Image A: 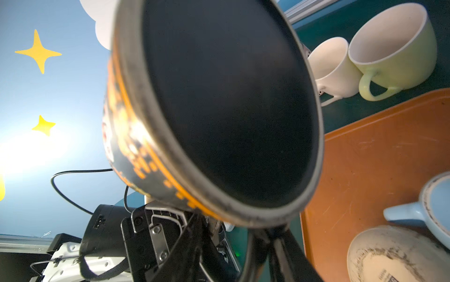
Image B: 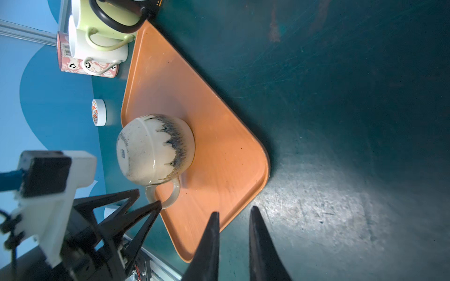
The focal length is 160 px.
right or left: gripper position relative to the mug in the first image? Left
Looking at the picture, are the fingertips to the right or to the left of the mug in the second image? Right
